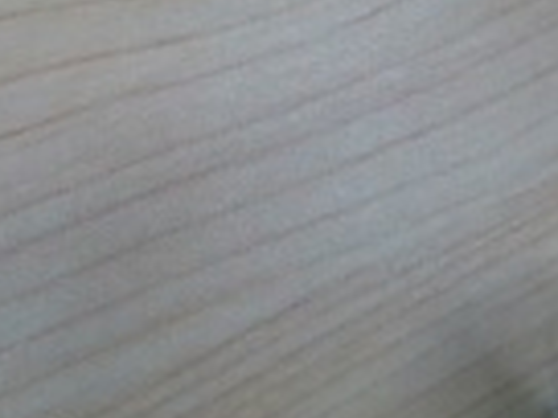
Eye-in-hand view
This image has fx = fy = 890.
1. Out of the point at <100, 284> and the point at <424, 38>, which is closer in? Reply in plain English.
The point at <100, 284>, I think.
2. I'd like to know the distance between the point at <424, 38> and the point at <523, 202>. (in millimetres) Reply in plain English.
The distance is about 26mm.
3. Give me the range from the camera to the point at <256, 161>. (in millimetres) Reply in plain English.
That's 115mm.
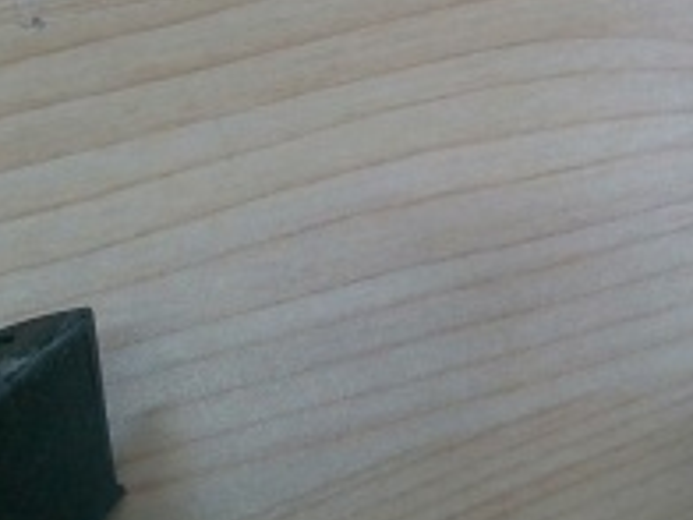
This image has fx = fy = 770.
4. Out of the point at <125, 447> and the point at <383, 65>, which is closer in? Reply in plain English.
The point at <125, 447>, I think.
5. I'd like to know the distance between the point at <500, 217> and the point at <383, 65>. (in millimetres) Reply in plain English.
The distance is about 34mm.
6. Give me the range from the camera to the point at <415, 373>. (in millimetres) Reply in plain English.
That's 103mm.
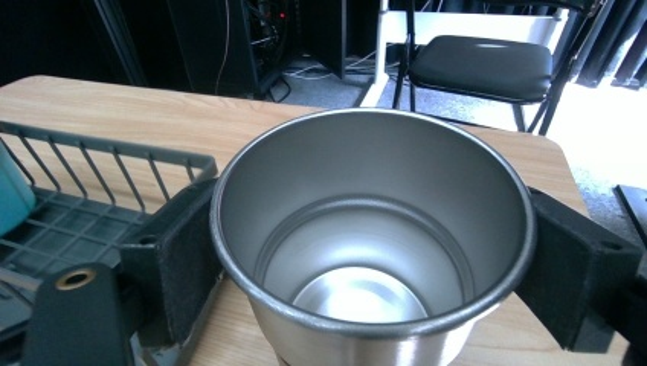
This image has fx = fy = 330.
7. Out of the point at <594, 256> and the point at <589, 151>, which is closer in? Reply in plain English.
The point at <594, 256>, I think.
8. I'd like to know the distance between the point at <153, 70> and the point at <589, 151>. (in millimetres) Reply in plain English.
The distance is about 1968mm.
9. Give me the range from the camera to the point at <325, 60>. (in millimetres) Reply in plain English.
That's 1794mm.
